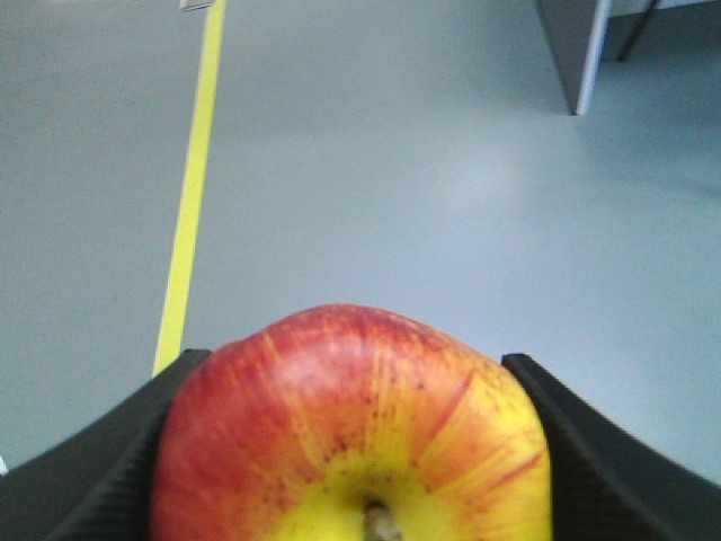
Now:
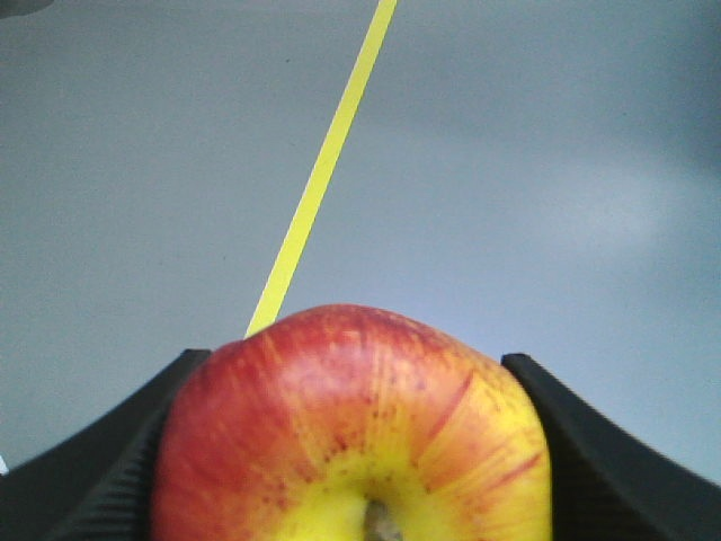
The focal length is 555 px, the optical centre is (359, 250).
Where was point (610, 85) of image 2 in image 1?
[424, 59]
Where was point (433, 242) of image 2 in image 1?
[310, 230]
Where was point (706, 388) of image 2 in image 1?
[563, 280]
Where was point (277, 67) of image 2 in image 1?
[122, 112]
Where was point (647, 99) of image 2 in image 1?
[456, 64]
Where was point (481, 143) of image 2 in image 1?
[330, 134]
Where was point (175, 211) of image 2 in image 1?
[51, 272]
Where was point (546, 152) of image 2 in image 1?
[387, 127]
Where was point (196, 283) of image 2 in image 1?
[92, 333]
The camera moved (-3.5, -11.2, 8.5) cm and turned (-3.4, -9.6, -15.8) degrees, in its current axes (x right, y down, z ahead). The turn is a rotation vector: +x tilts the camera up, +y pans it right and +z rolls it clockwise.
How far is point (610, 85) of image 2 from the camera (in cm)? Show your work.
In image 1: (424, 59)
Lens distortion: small
Without the rotation = (424, 59) rotated by (3.4, 9.6, 15.8) degrees = (581, 53)
Parallax in y = 53 - 85 = -32 px
Pixels from centre = 53 - 250 = -197 px
Depth = (focal length × move down - pixels from centre × move ahead) / parallax = (555 × (-11.2) - (-197) × 8.5) / (-32) = (-6216 - (-1674.5)) / (-32) = -4541.5 / (-32) = 141.9 cm
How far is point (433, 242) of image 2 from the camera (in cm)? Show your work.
In image 1: (310, 230)
Lens distortion: small
Without the rotation = (310, 230) rotated by (3.4, 9.6, 15.8) degrees = (414, 197)
Parallax in y = 197 - 242 = -45 px
Pixels from centre = 197 - 250 = -53 px
Depth = (focal length × move down - pixels from centre × move ahead) / parallax = (555 × (-11.2) - (-53) × 8.5) / (-45) = (-6216 - (-450.5)) / (-45) = -5765.5 / (-45) = 128.1 cm
